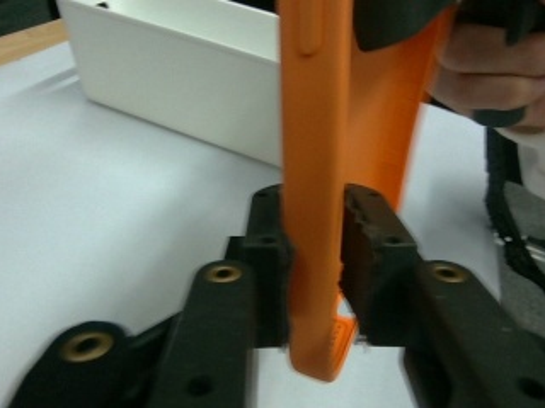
Q1. What's the depth to the case at (319, 162) in inches?
A1. 3 inches

Q2. Tell me the distance between the spot at (162, 138) and the case at (319, 162). I need it in inches.
A2. 11 inches

Q3. quick q: the spot at (97, 276) farther from cam than the spot at (496, 28)? Return a boolean.
A3. true

Q4. Camera distance of the spot at (166, 215) in inches?
A4. 10 inches

Q5. The spot at (210, 293) and the spot at (496, 28): distance in inches?
A5. 6 inches

